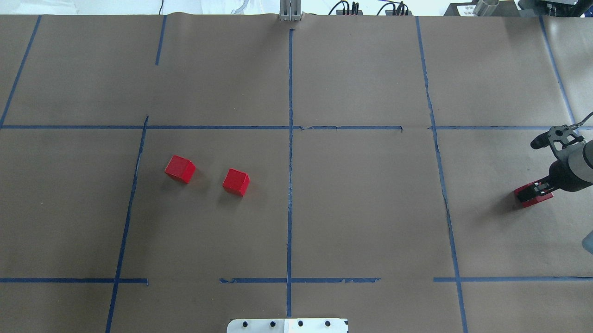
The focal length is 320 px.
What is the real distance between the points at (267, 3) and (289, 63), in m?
0.381
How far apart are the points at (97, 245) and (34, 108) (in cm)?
44.9
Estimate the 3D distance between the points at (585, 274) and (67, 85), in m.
1.441
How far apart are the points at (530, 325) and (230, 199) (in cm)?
75.5
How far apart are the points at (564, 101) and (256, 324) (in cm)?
103.8
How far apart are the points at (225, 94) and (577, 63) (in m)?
1.065
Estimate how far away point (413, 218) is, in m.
0.813
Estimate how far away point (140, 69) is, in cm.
96.4
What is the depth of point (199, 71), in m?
0.963
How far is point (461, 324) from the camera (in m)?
0.728
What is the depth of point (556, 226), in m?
0.809
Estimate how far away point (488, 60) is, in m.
0.983
